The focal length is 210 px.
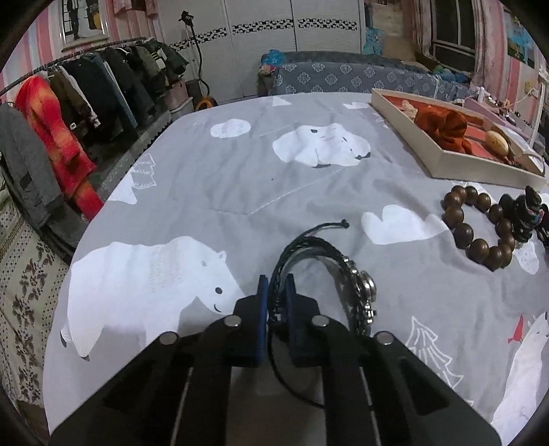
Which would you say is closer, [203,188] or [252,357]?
[252,357]

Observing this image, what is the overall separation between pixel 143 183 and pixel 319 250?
0.695 feet

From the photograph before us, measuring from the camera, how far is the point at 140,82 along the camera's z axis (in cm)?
105.7

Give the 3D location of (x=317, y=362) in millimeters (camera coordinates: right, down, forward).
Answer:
(15, 50, 64)

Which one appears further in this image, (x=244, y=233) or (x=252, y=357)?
(x=244, y=233)

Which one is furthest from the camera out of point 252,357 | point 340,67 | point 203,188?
point 340,67

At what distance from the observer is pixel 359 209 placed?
15.6 cm

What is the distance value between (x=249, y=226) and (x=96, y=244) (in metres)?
0.162

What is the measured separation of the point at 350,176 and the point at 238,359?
0.565 feet

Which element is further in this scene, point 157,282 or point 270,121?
point 270,121

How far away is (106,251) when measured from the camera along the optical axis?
0.153 meters

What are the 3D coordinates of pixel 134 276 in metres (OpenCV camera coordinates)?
(-0.110, 0.040, 0.136)

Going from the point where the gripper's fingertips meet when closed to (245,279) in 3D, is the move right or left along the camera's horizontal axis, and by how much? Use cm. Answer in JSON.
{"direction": "left", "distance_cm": 1.8}

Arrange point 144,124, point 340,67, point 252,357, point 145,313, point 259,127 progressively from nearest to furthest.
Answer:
point 252,357
point 145,313
point 259,127
point 340,67
point 144,124

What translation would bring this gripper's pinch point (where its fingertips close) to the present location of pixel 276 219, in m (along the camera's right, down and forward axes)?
(0.002, -0.039, 0.028)

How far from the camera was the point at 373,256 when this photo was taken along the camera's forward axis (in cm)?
12.8

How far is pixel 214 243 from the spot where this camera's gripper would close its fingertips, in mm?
53

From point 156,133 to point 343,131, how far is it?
2.025 m

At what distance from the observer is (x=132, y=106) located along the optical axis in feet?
3.704

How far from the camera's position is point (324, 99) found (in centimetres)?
34.0

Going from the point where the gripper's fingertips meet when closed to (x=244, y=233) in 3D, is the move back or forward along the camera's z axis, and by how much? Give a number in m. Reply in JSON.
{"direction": "forward", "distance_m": 0.023}

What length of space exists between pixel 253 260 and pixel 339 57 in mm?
3180

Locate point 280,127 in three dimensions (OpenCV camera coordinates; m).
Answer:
(0.007, -0.132, 0.263)

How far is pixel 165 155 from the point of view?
251 mm

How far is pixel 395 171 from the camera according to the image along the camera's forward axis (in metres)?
0.183

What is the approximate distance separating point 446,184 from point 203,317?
9.98 inches

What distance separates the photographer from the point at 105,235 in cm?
16.4
